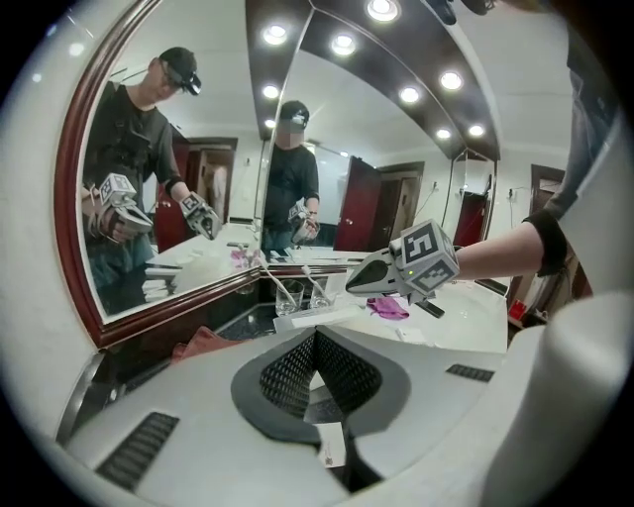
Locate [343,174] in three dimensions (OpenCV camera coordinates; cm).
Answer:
(52.9, -128.5, 235.3)

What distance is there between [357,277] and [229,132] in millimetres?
2302

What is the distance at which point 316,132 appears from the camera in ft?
5.39

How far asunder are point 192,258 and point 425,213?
2117 millimetres

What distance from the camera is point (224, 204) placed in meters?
1.93

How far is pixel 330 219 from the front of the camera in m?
2.65

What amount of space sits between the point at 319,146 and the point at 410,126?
131.7 cm

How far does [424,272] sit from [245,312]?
0.43 m

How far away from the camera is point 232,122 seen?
1375 millimetres

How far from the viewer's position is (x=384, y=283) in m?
0.23

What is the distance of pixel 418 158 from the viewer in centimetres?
146.6

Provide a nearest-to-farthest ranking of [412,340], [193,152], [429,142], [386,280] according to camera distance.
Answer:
[386,280], [412,340], [429,142], [193,152]

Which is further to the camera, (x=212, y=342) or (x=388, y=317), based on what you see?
(x=388, y=317)

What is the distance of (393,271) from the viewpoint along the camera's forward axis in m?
0.23

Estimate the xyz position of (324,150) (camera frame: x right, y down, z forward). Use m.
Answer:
(0.193, -1.566, 2.071)

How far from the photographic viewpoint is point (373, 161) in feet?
6.94

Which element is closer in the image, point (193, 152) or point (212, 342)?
point (212, 342)
